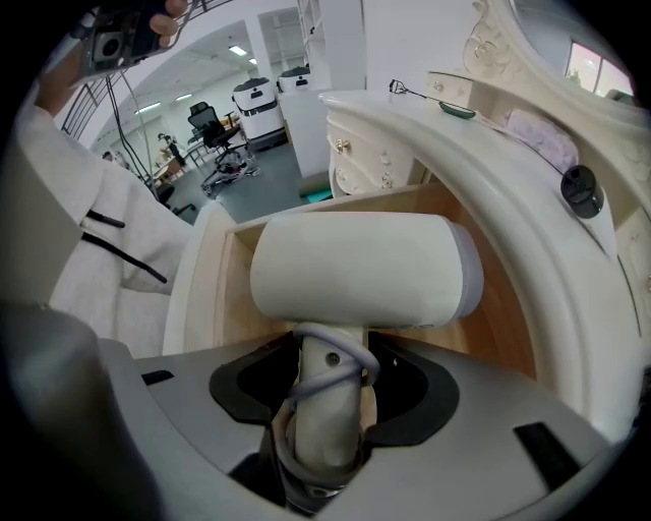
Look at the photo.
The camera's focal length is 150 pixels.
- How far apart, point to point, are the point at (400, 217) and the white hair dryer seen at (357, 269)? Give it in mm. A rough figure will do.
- About 35 mm.
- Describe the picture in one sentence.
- A gripper holds a white hair dryer with its cord wrapped around the handle over an open drawer of a white vanity, with an office-like room behind.
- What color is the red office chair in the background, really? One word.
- Black
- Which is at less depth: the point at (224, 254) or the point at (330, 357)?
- The point at (330, 357).
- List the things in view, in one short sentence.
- There is a hair dryer, a gripper, a white vanity with an open drawer and a mirror, an office chair, and white machines in the background.
